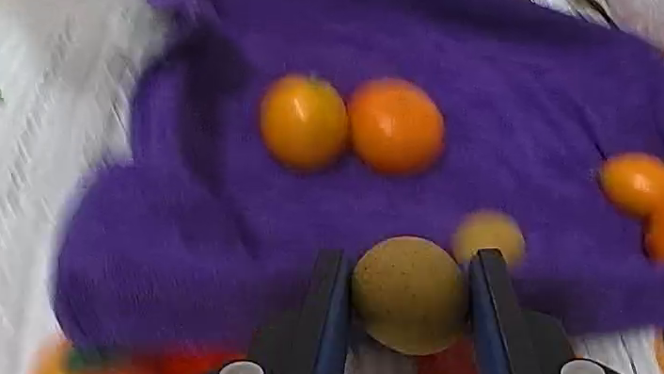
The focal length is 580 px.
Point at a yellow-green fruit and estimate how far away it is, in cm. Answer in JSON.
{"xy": [409, 296], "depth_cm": 10.9}
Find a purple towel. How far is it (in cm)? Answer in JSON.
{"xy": [184, 245], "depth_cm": 14.3}
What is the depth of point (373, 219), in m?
0.23
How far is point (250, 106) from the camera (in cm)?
24.2
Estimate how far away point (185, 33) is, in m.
0.19
